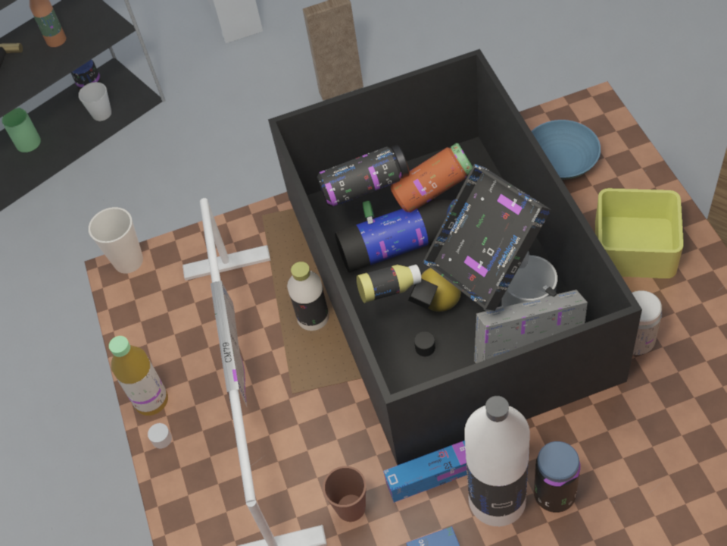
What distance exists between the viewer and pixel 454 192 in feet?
6.39

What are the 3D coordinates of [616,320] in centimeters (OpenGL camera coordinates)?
(36.8, -6.9, -150.9)

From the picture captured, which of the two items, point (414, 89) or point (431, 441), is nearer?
point (431, 441)

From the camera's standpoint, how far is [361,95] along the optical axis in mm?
1823

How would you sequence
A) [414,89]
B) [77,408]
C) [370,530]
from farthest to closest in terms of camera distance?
[77,408] > [414,89] > [370,530]

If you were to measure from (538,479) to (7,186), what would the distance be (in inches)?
87.55

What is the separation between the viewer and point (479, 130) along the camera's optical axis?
1.99 m

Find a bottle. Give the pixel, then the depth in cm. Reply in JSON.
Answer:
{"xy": [497, 462], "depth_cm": 138.6}

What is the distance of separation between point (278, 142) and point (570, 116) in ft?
2.01

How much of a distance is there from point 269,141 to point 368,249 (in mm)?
1447

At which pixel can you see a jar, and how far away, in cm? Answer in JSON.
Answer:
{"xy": [556, 476], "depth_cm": 147.7}

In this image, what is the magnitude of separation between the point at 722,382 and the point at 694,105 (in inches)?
63.82

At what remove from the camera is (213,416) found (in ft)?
5.69

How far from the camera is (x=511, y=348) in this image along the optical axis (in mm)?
1646

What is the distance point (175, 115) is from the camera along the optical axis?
129.63 inches

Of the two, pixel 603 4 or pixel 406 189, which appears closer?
pixel 406 189

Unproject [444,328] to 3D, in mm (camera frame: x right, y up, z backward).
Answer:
(140, -96, -1781)

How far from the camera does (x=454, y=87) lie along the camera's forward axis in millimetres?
1889

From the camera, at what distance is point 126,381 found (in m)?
1.65
